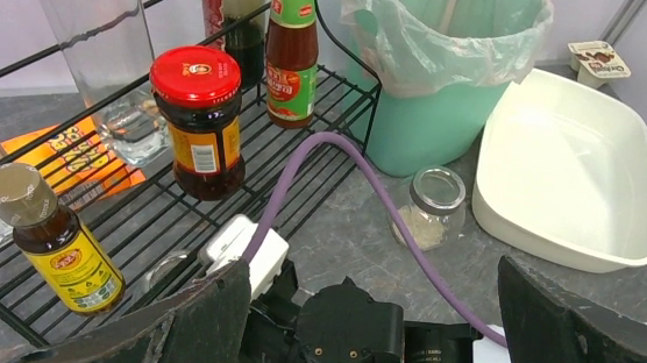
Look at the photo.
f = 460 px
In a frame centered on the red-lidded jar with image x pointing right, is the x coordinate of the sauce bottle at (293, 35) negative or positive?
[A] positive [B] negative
[A]
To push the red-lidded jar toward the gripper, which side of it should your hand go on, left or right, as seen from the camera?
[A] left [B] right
[A]
